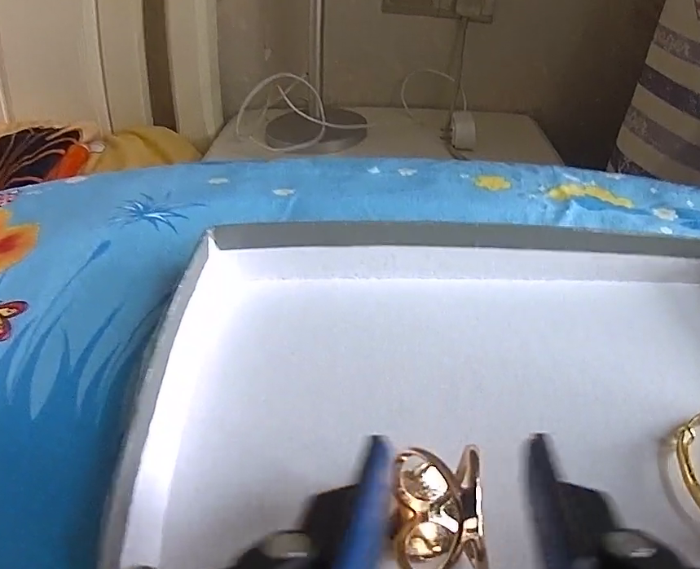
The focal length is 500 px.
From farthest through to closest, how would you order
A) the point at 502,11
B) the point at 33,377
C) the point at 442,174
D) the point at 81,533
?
the point at 502,11 > the point at 442,174 > the point at 33,377 > the point at 81,533

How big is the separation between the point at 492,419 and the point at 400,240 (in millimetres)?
94

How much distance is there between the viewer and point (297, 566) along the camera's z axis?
0.072 metres

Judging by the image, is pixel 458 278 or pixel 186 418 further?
pixel 458 278

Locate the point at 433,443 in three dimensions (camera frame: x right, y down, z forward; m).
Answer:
(0.029, 0.058, 0.175)

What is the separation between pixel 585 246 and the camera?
23.1 centimetres

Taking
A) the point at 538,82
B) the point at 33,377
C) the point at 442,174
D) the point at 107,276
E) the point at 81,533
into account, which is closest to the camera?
the point at 81,533

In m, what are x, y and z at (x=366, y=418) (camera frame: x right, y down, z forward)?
(0.005, 0.050, 0.185)

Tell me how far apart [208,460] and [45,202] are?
253 mm

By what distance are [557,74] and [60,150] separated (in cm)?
81.3

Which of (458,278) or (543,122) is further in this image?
(543,122)

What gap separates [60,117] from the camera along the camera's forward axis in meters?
0.777

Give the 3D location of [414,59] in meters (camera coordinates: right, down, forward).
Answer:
(0.090, -0.372, 0.765)

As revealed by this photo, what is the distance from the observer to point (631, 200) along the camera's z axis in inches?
12.16

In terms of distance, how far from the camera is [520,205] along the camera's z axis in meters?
0.293

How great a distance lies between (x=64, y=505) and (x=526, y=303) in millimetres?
222

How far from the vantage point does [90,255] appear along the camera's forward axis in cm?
26.1

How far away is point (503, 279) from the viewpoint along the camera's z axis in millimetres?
240

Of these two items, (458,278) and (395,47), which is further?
(395,47)

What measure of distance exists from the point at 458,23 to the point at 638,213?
22.28 inches

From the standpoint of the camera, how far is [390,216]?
28.1cm

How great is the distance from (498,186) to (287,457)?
0.219 metres

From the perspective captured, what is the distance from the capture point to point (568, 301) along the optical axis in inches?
9.06
